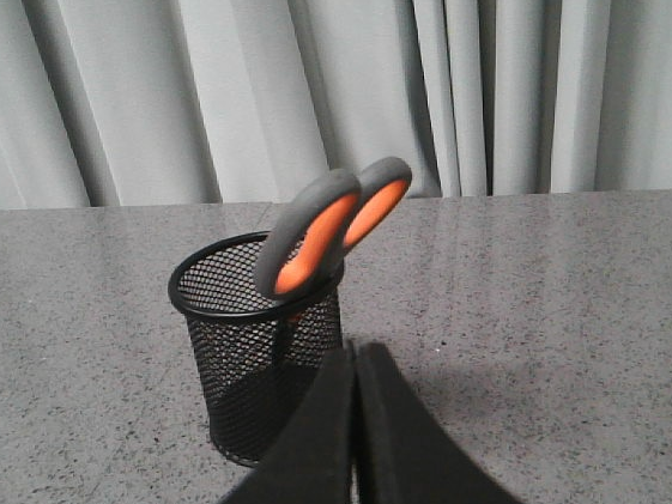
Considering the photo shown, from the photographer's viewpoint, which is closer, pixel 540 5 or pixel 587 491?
pixel 587 491

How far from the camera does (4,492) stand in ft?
1.030

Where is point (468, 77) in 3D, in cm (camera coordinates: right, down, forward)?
(13.0, -17.1, 56.4)

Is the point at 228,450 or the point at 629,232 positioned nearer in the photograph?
the point at 228,450

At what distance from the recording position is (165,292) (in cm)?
48.3

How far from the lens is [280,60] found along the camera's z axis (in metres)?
0.576

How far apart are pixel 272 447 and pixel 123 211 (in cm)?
61.3

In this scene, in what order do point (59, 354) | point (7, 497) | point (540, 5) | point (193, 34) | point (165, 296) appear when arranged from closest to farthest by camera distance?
point (7, 497) → point (59, 354) → point (165, 296) → point (540, 5) → point (193, 34)

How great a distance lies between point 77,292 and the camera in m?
0.498

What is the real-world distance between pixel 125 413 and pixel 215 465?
77 millimetres

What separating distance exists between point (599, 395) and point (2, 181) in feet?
2.221

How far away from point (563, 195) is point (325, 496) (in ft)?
1.857

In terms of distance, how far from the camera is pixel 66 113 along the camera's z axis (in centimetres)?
66.2

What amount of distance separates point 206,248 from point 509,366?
0.195 m

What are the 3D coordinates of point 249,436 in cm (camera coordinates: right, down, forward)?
(-4.3, 9.3, 30.2)

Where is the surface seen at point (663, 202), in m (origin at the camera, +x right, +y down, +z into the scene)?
(0.305, -0.046, 0.539)

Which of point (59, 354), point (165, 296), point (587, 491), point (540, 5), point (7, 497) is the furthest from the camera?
point (540, 5)

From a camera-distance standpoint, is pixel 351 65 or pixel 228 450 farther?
pixel 351 65

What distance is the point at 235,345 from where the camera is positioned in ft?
0.897

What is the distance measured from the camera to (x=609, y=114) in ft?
1.943

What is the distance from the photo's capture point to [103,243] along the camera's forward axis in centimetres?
58.0

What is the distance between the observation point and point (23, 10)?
0.607 metres

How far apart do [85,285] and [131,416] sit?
0.191 metres
